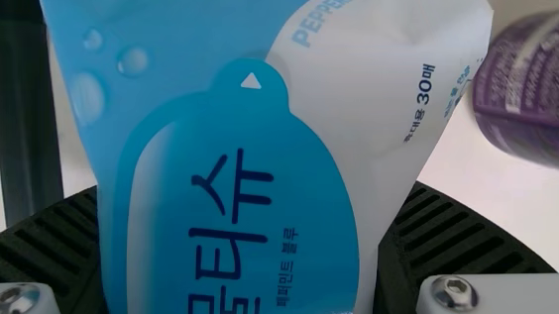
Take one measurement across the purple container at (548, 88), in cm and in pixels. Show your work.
Physical size ≈ 5.2 cm
Opposite edges: (536, 13), (536, 162)
Size in the image = 162 - 13 = 149 px
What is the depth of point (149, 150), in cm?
6.5
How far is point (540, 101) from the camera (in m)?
0.118
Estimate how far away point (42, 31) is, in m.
0.123
